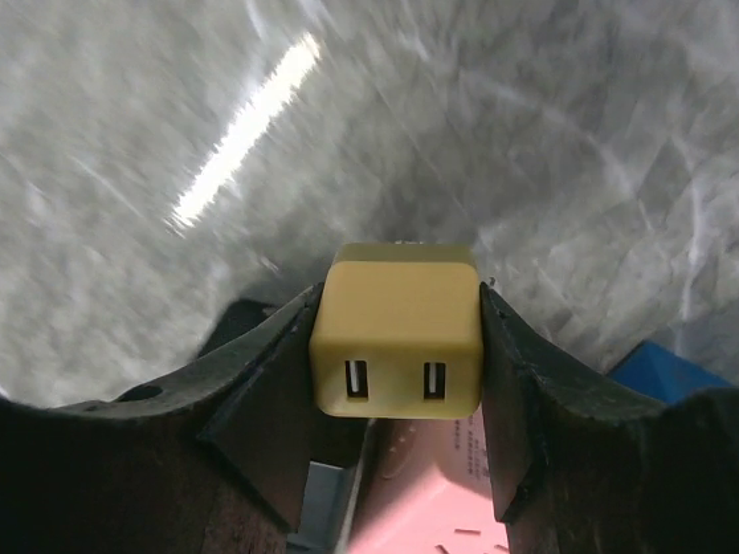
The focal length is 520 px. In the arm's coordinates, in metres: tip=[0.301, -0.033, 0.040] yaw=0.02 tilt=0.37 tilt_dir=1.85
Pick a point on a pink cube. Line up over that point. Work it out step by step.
Pink cube: pixel (429, 504)
Spot straight below the gripper: (400, 300)
Error right in the image ≈ 0.012 m
Error up in the image ≈ -0.050 m
Image right, in the arm's axes = (cos(yaw), sin(yaw)) = (cos(0.02), sin(0.02)) = (1.000, 0.020)
Image up, in the arm's axes = (-sin(yaw), cos(yaw)) = (-0.020, 1.000)
Move = error right × image right + error up × image up = 0.012 × (1.000, 0.020) + (-0.050) × (-0.020, 1.000) = (0.013, -0.050) m
New position = tip + move = (0.301, -0.033) + (0.013, -0.050) = (0.314, -0.083) m
Distance to move = √(0.013² + (-0.050)²) = 0.052 m
Lined up already (within 0.02 m)? 0.052 ≥ 0.02, so no
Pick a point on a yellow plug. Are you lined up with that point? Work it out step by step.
Yellow plug: pixel (396, 332)
Spot straight below the gripper: (400, 300)
Error right in the image ≈ 0.004 m
Error up in the image ≈ 0.017 m (measured in the arm's xy plane; from this camera angle, the point appears below the landing spot)
Image right, in the arm's axes = (cos(yaw), sin(yaw)) = (cos(0.02), sin(0.02)) = (1.000, 0.020)
Image up, in the arm's axes = (-sin(yaw), cos(yaw)) = (-0.020, 1.000)
Move = error right × image right + error up × image up = 0.004 × (1.000, 0.020) + 0.017 × (-0.020, 1.000) = (0.004, 0.017) m
New position = tip + move = (0.301, -0.033) + (0.004, 0.017) = (0.305, -0.016) m
Distance to move = √(0.004² + 0.017²) = 0.017 m
Lined up (within 0.02 m)? 0.017 < 0.02, so yes
